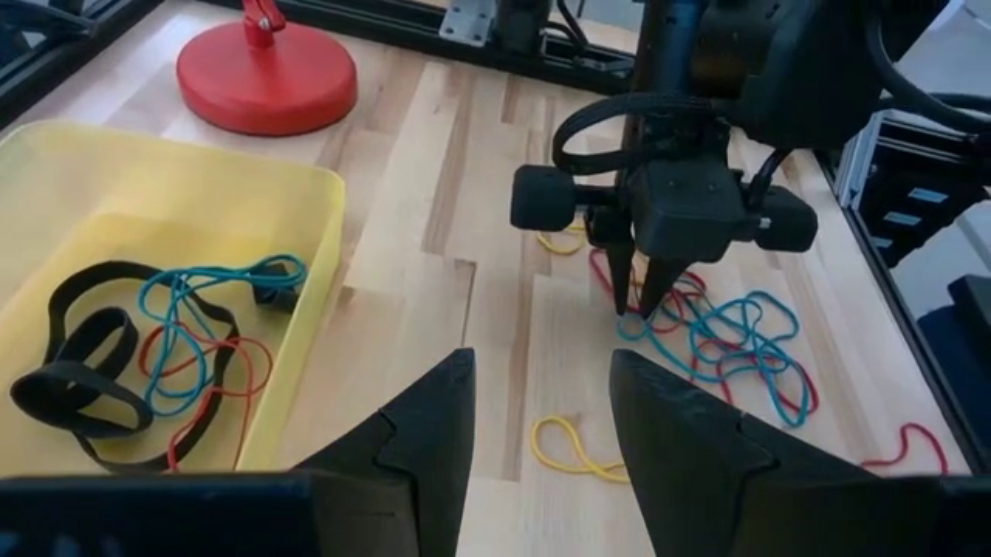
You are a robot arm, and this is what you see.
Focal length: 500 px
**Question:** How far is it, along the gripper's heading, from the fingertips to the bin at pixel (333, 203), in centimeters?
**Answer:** 21.8 cm

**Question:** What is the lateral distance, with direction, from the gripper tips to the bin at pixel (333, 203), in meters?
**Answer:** left 0.116 m

